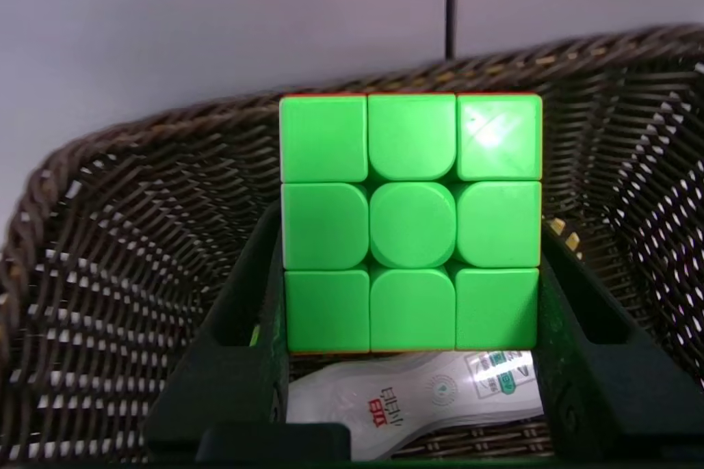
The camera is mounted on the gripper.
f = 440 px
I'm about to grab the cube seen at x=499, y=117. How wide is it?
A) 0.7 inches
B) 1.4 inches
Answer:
A
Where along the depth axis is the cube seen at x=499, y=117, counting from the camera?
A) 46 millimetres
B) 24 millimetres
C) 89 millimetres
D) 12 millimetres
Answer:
C
